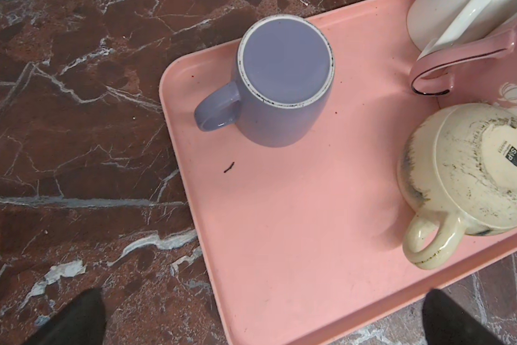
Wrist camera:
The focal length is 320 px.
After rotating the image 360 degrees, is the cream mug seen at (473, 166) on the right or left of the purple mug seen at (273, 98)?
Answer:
Right.
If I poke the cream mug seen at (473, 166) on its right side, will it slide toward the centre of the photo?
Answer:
Yes.
